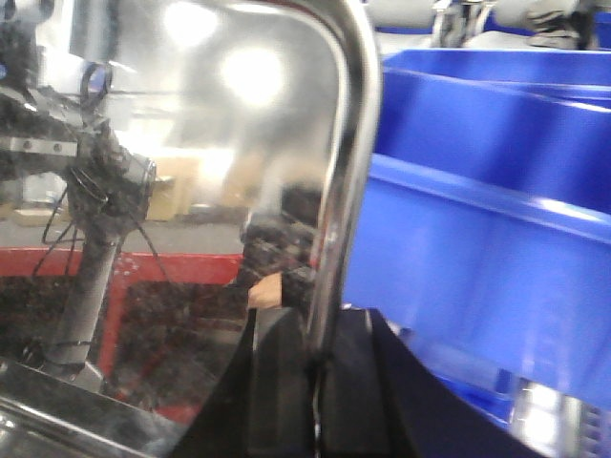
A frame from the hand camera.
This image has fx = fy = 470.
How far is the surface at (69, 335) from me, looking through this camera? 19.6 centimeters
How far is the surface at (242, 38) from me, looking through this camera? 14.2 centimeters
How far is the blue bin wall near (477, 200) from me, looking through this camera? 36.0 centimeters
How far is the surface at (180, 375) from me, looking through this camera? 18.4 centimeters
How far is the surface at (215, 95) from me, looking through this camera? 15.0 centimeters
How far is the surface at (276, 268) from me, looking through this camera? 13.7 centimeters
